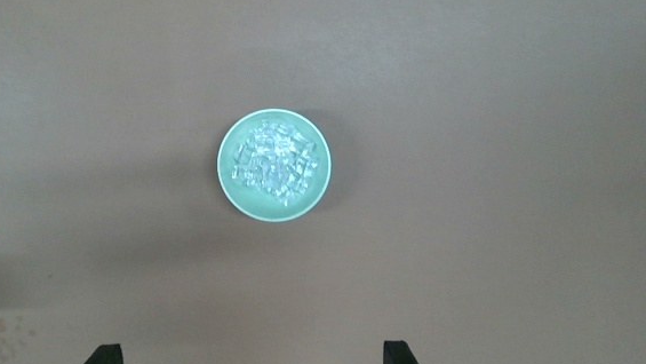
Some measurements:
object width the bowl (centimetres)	13.6
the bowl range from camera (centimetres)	54.0
